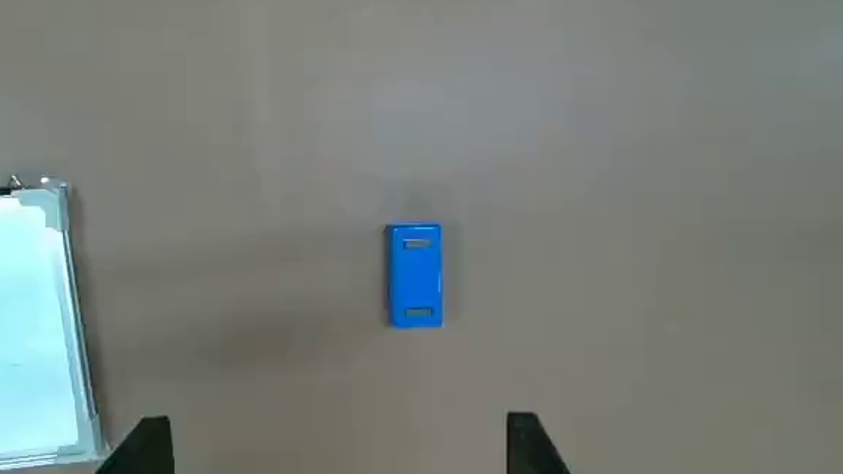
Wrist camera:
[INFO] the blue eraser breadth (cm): 5.9
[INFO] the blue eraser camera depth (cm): 59.0
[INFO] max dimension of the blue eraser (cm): 11.0
